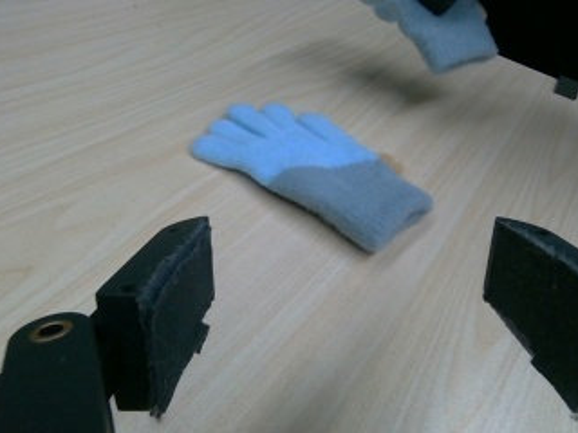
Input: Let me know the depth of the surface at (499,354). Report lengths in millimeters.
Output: 162 mm
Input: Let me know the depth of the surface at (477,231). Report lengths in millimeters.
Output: 213 mm
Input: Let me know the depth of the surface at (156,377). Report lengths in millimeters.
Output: 68 mm
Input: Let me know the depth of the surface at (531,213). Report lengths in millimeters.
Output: 230 mm
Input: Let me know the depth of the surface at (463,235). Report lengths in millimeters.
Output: 210 mm
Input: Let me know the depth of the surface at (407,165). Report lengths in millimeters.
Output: 248 mm
